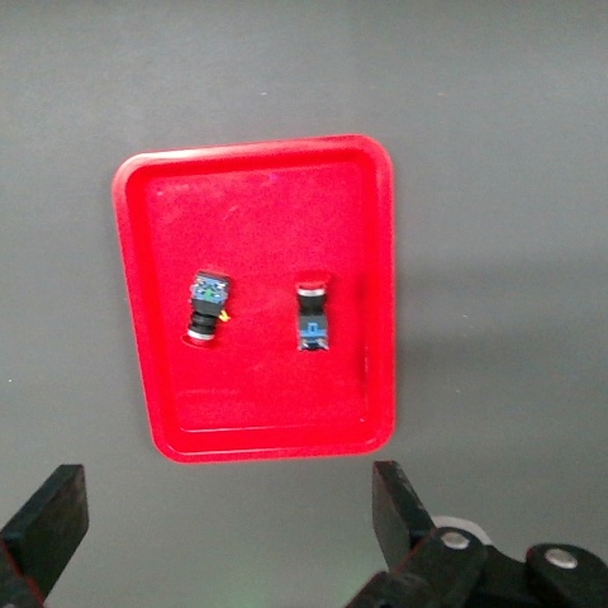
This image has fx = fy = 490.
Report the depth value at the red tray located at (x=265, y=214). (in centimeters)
49.9 cm, roughly.
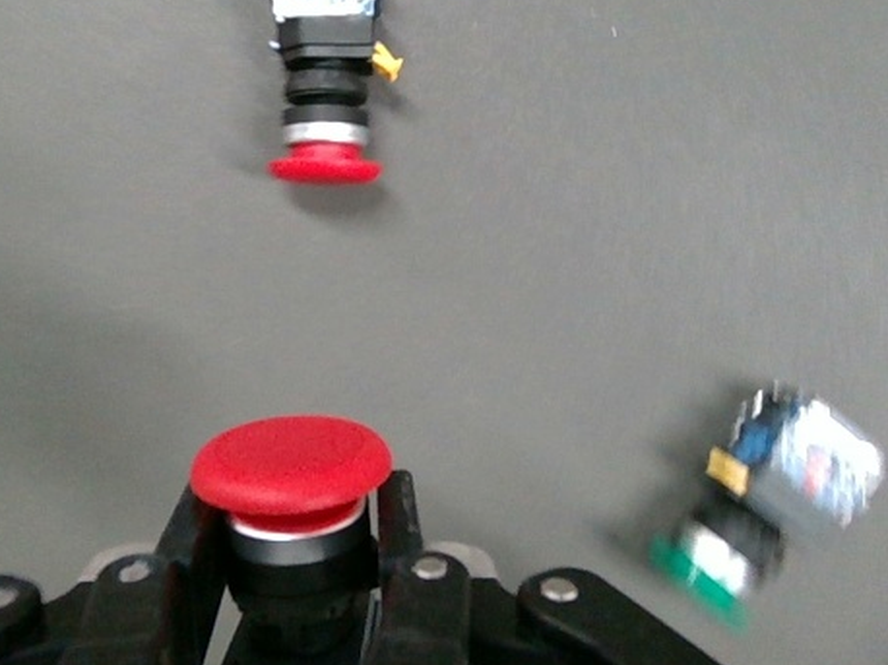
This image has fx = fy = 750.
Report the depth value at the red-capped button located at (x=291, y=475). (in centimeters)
14.5 cm, roughly.
